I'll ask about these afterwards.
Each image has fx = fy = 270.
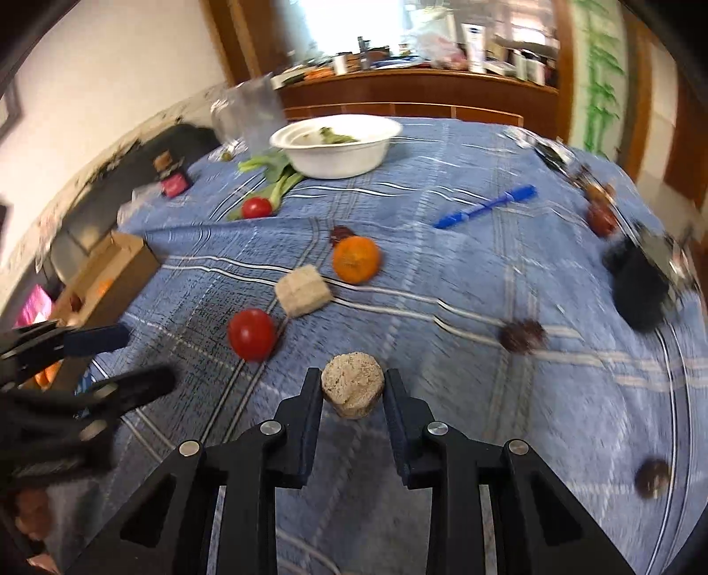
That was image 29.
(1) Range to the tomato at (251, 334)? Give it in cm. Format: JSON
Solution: {"answer_cm": 15.0}
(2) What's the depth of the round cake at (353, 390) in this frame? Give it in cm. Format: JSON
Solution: {"answer_cm": 10.9}
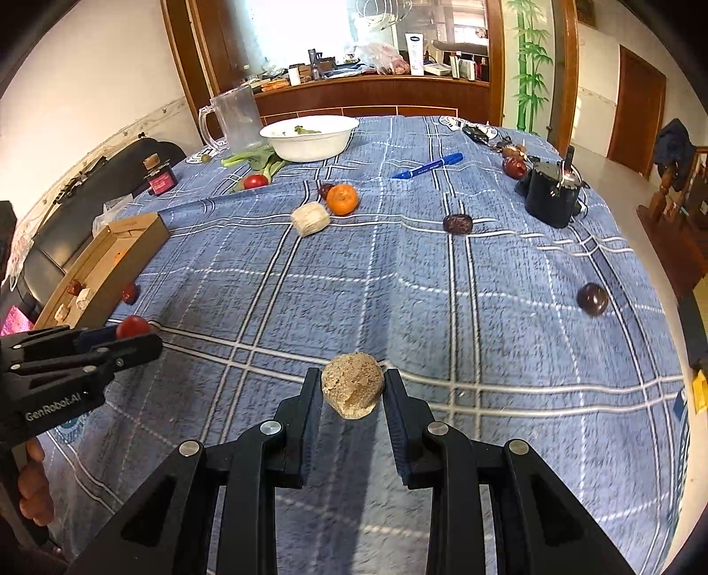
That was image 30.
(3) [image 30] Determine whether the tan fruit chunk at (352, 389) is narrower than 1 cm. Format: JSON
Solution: {"answer": false}
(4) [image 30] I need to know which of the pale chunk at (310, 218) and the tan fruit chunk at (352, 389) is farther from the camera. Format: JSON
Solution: {"answer": "pale chunk"}
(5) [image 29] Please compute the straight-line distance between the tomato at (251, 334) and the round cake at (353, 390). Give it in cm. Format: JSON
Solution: {"answer_cm": 7.4}
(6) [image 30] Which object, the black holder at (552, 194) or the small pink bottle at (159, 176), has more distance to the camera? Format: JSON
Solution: {"answer": "small pink bottle"}
